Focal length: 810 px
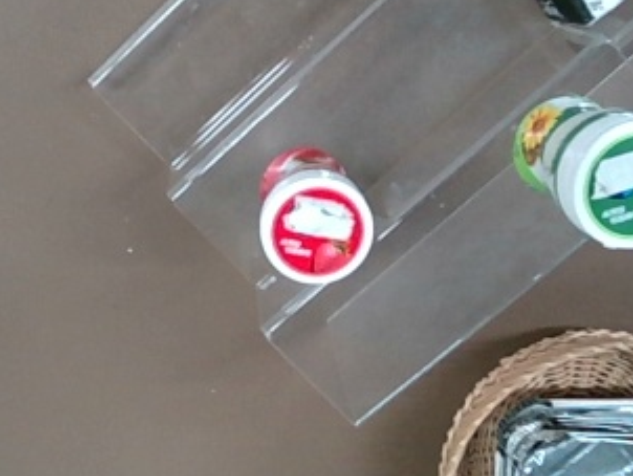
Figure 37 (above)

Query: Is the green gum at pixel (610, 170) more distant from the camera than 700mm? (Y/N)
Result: N
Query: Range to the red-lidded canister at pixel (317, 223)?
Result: around 390mm
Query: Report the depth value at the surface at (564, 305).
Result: around 604mm
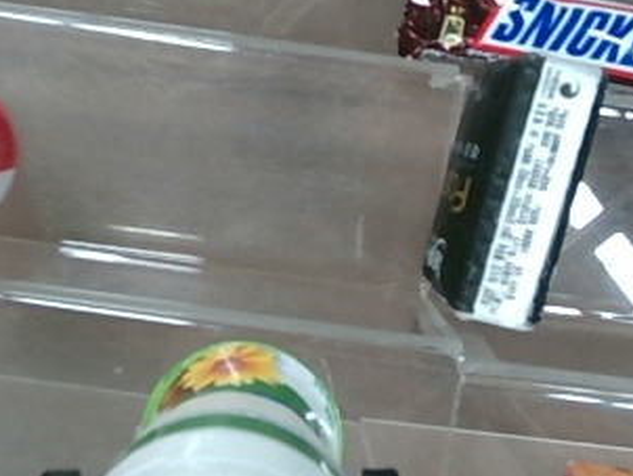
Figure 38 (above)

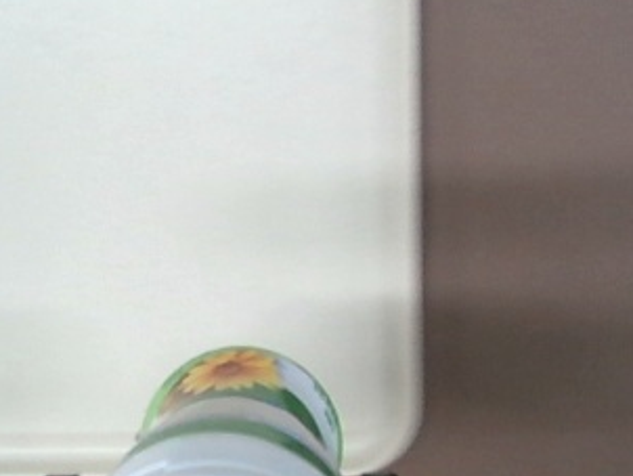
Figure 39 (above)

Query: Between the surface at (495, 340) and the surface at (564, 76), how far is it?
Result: around 120mm
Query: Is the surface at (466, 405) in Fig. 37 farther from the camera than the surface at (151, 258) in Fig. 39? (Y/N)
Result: Y
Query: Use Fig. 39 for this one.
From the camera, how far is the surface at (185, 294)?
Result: around 365mm
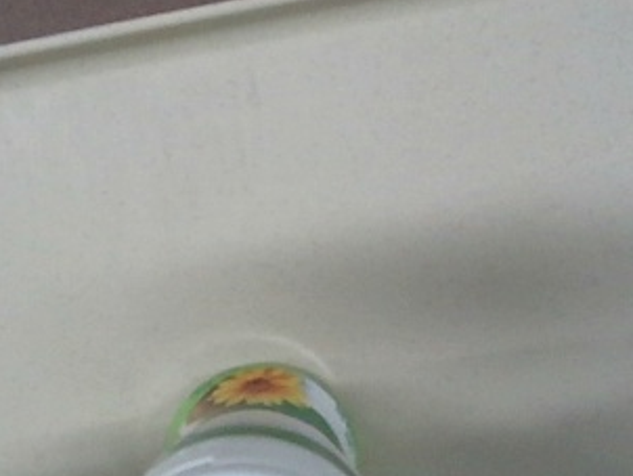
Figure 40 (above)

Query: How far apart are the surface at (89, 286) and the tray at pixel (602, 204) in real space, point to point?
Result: around 141mm
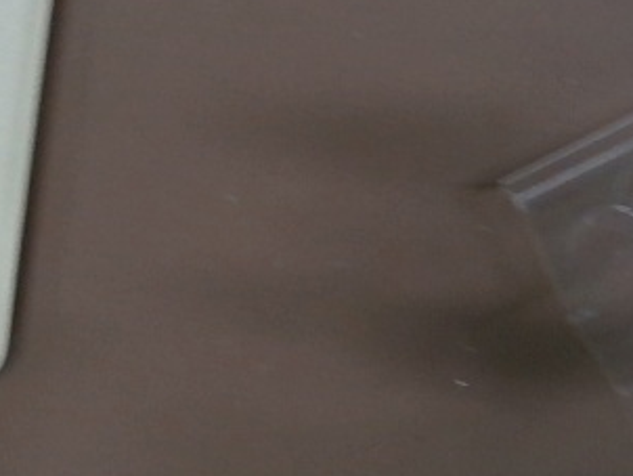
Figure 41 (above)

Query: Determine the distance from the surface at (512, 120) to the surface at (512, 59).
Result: around 32mm
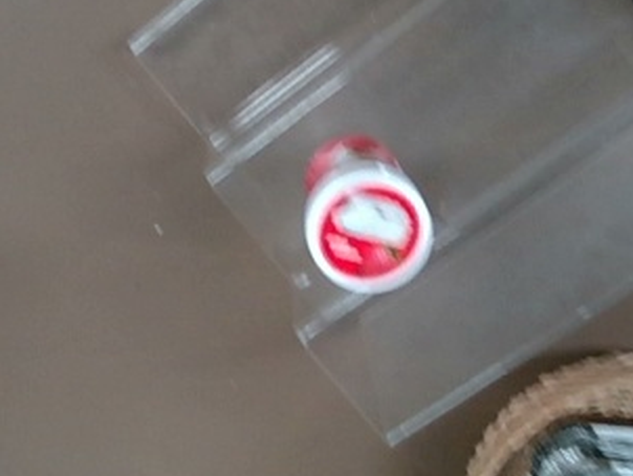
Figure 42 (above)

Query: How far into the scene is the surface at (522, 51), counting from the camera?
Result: around 500mm
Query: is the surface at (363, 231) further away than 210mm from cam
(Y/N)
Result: Y
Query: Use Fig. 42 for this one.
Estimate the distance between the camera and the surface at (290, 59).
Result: around 498mm
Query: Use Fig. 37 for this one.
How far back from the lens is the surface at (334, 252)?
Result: around 396mm
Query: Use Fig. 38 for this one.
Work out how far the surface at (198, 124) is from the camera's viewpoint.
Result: around 354mm
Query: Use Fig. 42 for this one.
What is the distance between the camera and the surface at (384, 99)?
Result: around 508mm
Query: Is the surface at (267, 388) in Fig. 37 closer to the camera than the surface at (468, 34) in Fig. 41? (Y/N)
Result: N
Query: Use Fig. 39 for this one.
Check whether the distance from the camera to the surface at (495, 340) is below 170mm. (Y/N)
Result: N
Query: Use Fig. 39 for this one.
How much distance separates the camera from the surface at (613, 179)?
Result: around 352mm
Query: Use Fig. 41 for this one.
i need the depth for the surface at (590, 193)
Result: around 444mm
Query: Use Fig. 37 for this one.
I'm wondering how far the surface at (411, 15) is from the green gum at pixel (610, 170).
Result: around 240mm
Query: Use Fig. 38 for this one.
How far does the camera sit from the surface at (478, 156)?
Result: around 234mm
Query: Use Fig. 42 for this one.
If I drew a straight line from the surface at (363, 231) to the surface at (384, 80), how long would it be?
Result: around 179mm
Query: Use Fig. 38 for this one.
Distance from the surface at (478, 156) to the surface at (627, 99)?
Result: around 125mm
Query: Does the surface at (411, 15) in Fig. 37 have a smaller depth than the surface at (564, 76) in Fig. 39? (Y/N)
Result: N
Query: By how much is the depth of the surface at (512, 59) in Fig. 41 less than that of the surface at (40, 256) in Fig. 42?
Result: 117mm
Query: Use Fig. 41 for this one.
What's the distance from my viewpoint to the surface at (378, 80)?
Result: around 418mm
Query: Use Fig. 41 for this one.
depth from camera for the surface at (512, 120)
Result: around 429mm
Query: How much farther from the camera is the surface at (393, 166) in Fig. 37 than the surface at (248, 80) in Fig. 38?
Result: 206mm
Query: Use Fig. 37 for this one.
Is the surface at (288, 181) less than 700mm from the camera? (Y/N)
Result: Y
